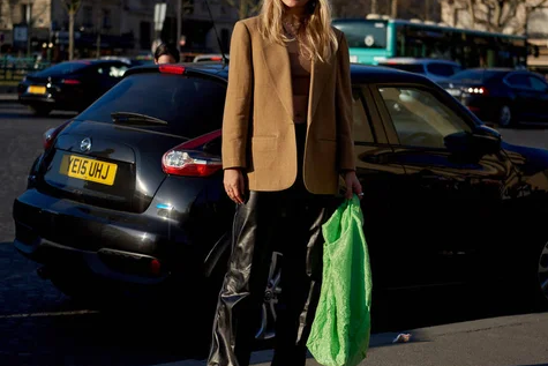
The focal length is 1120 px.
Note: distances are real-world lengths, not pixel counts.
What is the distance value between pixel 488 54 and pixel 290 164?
4015cm

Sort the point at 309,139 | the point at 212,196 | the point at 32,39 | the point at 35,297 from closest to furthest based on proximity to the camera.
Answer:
the point at 309,139 < the point at 212,196 < the point at 35,297 < the point at 32,39

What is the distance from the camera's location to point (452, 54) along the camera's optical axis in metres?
41.1

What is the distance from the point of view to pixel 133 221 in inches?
223

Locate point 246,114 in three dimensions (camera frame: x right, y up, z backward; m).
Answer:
(-0.11, 0.26, -4.32)

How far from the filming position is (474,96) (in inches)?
1116

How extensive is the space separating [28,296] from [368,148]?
2.49 m

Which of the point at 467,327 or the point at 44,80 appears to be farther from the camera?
the point at 44,80

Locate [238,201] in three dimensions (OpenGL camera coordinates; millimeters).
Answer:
(-140, -72, -4384)

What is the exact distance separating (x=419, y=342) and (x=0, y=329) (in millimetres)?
2318

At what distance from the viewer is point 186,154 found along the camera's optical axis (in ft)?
18.4

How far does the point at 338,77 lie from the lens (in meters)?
4.49

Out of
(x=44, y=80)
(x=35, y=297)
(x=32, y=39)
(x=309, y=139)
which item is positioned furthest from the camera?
(x=32, y=39)

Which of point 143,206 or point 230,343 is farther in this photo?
point 143,206

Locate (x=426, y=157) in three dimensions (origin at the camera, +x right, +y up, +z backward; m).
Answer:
(0.86, 0.14, -6.37)

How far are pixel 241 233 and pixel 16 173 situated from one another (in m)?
9.77

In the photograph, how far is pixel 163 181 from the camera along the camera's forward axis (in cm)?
562

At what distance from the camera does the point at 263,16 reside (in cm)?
435

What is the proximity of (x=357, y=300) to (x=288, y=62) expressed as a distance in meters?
0.99

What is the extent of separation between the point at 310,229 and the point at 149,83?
2.02m

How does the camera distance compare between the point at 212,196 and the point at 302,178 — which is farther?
the point at 212,196

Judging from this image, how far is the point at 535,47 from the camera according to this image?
49.3 meters

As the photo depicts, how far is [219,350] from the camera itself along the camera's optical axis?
176 inches
